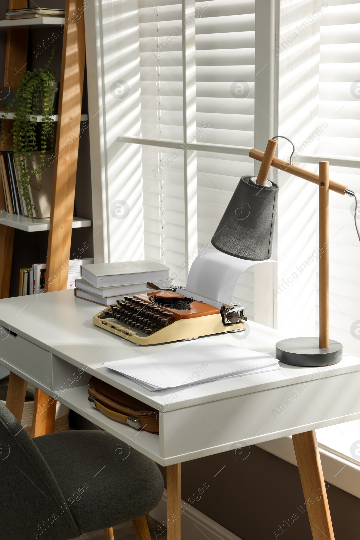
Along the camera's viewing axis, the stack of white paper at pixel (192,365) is 1.8 metres out.
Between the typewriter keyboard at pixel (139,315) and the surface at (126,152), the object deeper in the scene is the surface at (126,152).
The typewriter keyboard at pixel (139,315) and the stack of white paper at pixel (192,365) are 0.3 metres apart.
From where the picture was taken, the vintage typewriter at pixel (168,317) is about 2.0 metres away.
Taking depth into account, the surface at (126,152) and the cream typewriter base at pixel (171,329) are 0.9 metres apart.
